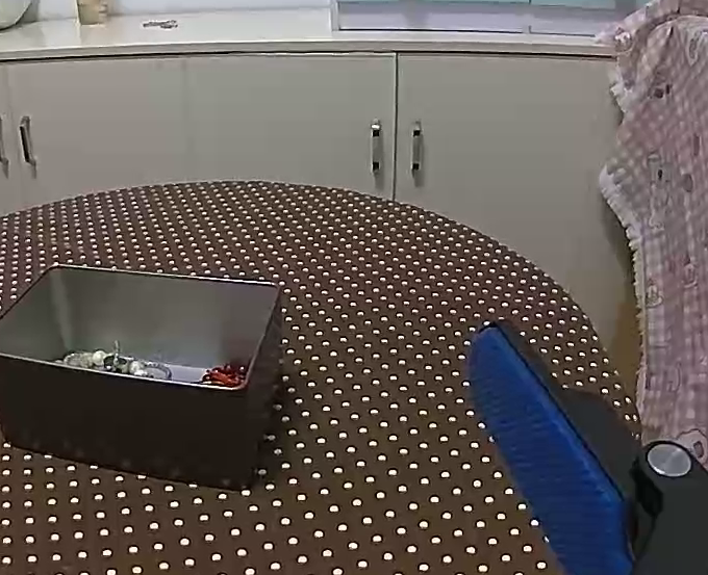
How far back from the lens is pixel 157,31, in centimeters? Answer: 115.3 centimeters
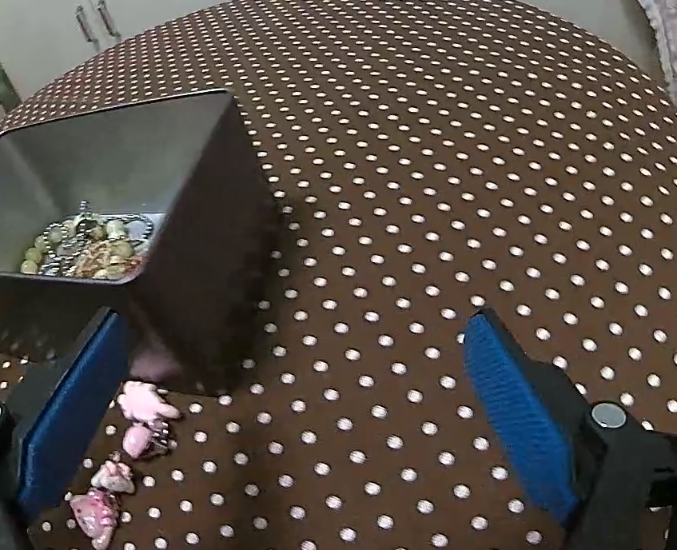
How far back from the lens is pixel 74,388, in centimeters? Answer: 8.4 centimeters
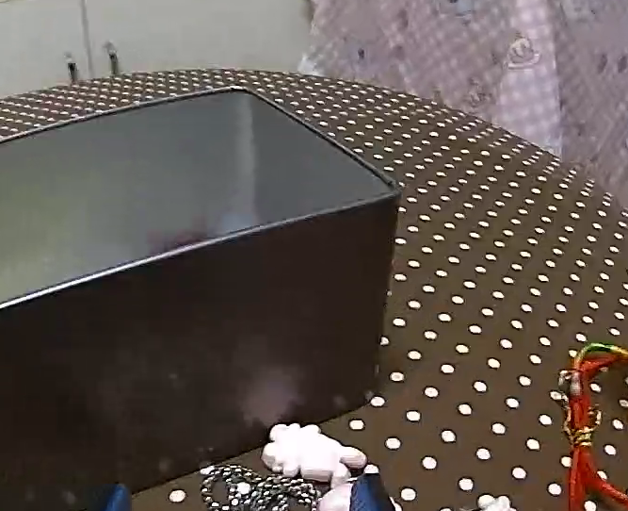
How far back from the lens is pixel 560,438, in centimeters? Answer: 15.7 centimeters
